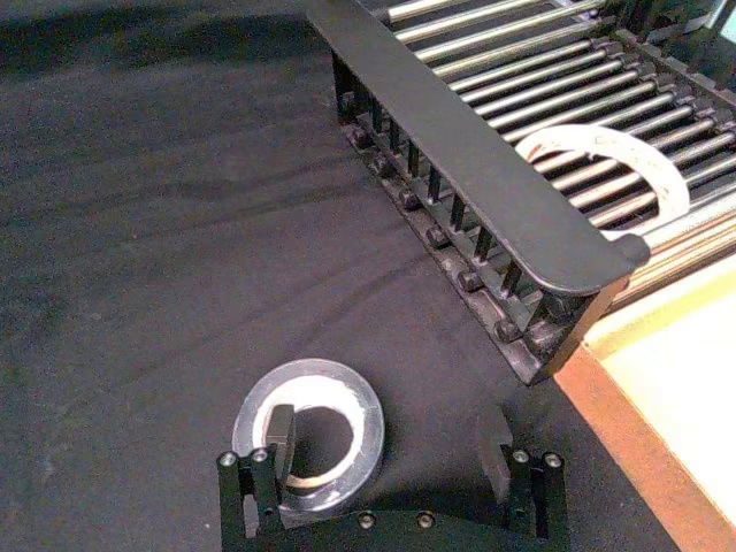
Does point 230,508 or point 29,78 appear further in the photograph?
point 29,78

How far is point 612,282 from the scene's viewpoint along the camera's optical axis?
134 millimetres

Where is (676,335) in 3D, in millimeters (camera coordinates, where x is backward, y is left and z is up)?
(-216, -147, -25)

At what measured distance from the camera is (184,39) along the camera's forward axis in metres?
0.406

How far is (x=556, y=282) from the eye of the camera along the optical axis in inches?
5.31

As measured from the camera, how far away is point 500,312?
0.220m

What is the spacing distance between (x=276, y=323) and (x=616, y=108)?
0.272m

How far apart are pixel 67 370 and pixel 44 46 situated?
0.351 meters

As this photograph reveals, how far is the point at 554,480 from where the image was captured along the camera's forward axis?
148mm

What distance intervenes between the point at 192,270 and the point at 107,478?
4.36 inches

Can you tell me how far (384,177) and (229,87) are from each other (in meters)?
0.167

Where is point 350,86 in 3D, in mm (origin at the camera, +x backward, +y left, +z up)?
(-293, 13, 127)

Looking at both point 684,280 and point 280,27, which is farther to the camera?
point 280,27

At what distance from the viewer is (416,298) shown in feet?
0.778

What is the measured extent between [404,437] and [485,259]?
0.304 ft

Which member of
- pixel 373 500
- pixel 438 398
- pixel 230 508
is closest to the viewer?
pixel 230 508

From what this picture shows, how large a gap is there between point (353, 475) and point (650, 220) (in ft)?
0.677

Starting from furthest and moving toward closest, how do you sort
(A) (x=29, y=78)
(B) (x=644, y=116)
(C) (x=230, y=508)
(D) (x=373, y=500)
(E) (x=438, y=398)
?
1. (A) (x=29, y=78)
2. (B) (x=644, y=116)
3. (E) (x=438, y=398)
4. (D) (x=373, y=500)
5. (C) (x=230, y=508)

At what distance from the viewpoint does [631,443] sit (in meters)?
0.172

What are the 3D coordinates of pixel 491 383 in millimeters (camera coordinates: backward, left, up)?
(-209, -56, -47)

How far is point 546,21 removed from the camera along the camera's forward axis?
314 mm

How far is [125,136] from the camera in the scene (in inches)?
12.93

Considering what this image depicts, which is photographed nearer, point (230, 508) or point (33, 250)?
point (230, 508)
